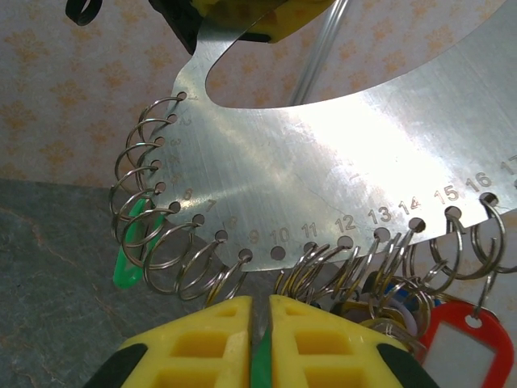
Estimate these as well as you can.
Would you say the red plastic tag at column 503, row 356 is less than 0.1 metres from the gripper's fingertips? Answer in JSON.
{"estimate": true}

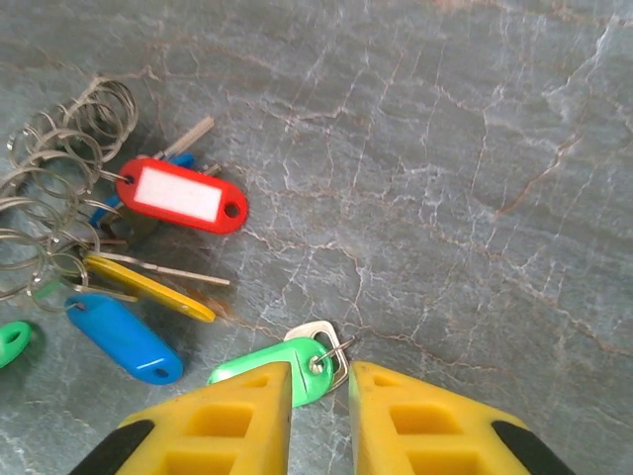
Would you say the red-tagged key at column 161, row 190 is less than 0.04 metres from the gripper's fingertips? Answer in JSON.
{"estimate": false}

